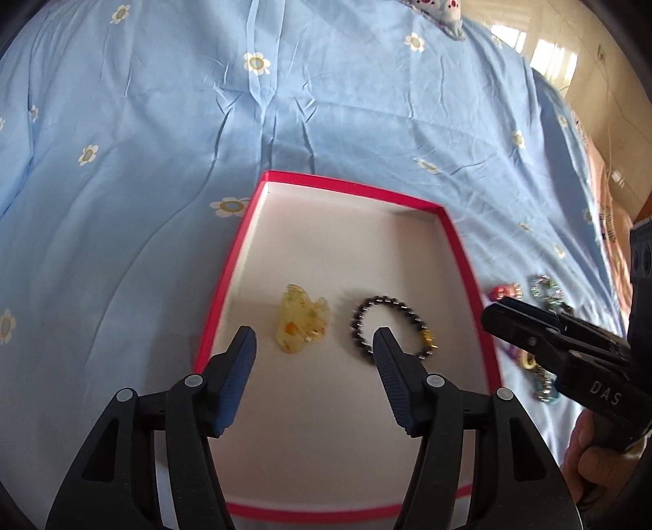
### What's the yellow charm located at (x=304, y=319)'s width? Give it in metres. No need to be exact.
Somewhere near 0.03 metres.

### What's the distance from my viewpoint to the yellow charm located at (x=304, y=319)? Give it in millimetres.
159 millimetres or so.

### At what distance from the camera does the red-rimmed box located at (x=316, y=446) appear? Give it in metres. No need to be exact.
Roughly 0.13 metres.

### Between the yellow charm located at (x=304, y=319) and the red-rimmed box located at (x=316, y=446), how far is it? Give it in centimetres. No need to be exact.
roughly 8 centimetres

